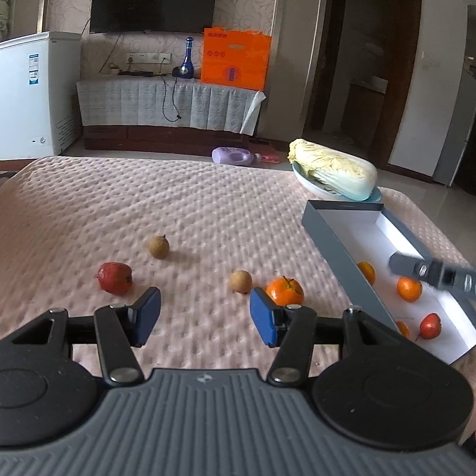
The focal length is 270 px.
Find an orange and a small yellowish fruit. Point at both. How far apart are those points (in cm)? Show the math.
Orange: pixel (408, 288), depth: about 27.2 cm
Small yellowish fruit: pixel (240, 280), depth: about 28.1 cm
Offset in the image plane: about 22.5 cm
Depth offset = 28.1 - 27.2 = 0.9 cm
Total distance = sqrt(offset in the image plane^2 + depth offset^2) = sqrt(22.5^2 + 0.9^2) = 22.5 cm
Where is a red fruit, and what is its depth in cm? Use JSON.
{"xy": [114, 276], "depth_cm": 25.3}
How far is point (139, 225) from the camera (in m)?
0.37
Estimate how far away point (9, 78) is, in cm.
118.3
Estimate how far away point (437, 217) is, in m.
1.72
